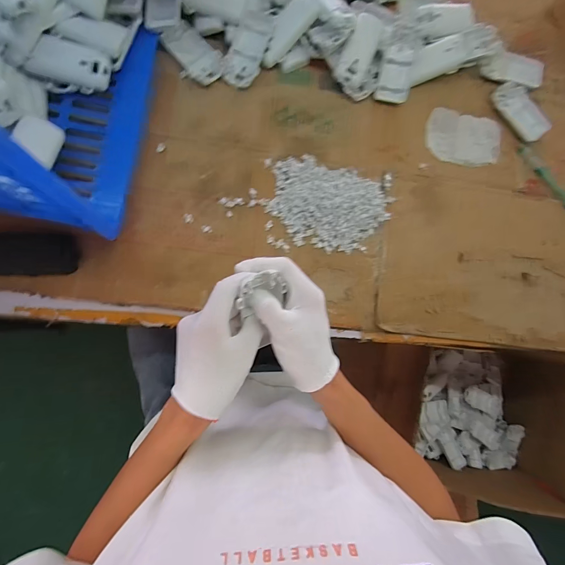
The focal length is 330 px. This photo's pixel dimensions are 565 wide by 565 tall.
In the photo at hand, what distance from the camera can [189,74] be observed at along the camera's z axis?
45.5 cm

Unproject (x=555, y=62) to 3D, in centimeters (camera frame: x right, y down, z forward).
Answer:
(41.8, -33.9, 54.7)

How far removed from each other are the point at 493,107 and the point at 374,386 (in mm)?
770

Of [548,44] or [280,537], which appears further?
[548,44]

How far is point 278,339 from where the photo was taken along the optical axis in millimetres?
302

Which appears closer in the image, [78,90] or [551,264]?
[78,90]

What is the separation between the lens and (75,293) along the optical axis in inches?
16.18

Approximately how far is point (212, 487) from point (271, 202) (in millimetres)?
347

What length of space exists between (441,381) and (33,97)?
0.876 metres

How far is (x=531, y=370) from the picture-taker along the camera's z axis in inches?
30.68

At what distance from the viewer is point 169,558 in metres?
0.210

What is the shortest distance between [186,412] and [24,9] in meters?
0.444

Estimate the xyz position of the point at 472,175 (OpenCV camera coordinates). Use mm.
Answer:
(282, -159, 516)

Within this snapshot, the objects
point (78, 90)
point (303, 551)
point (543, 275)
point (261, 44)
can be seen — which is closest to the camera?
point (303, 551)

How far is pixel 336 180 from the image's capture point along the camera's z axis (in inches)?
18.64

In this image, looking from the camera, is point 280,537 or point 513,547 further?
point 513,547

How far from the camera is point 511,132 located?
1.731 ft

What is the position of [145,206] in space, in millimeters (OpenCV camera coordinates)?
(-185, -101, 428)

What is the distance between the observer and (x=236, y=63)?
46.6cm

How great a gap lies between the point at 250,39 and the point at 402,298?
0.416m

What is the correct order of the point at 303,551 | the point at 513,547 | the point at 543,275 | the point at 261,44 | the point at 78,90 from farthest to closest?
1. the point at 543,275
2. the point at 261,44
3. the point at 78,90
4. the point at 513,547
5. the point at 303,551

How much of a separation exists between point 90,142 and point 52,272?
17.7 centimetres

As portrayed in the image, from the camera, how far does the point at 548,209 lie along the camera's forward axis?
52.8 centimetres
